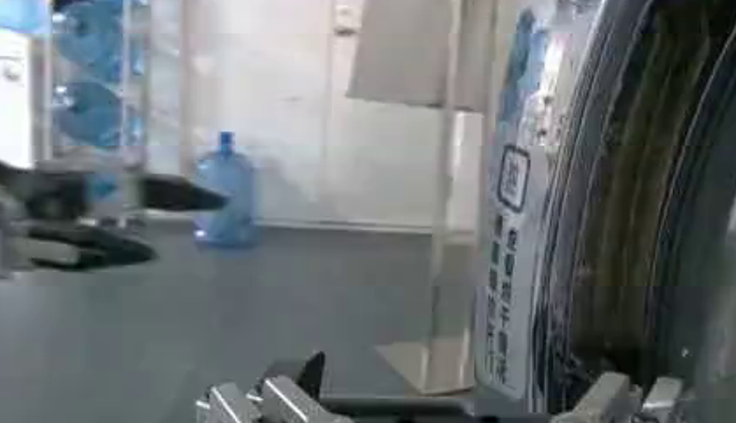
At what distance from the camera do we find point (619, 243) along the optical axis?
0.662 feet

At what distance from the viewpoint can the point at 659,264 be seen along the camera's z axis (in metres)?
0.199

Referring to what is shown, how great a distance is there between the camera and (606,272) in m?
0.201

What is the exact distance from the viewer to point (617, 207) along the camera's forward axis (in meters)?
0.205

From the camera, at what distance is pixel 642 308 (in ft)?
0.653

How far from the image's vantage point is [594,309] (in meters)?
0.199
